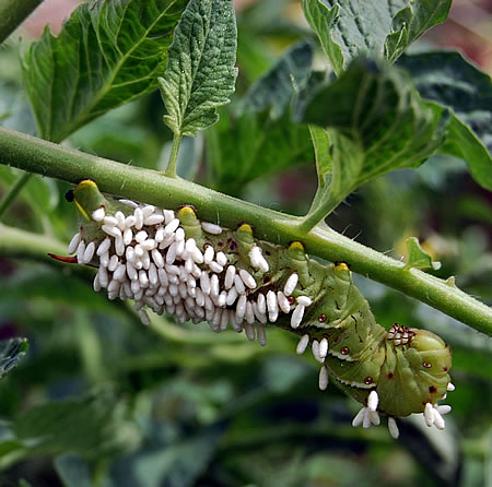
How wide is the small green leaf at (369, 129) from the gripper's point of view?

1.9 cm

